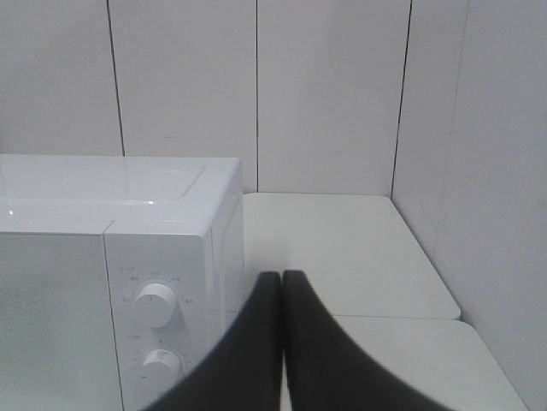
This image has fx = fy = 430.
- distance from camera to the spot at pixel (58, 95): 97.8 centimeters
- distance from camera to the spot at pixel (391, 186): 104.6 centimeters
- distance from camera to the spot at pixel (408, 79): 92.9 centimeters
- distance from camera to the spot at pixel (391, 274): 76.7 centimeters
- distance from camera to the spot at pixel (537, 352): 48.2 centimeters
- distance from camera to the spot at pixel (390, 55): 93.0 centimeters
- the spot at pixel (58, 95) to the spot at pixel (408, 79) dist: 78.0 centimeters
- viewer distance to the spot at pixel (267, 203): 104.7 centimeters
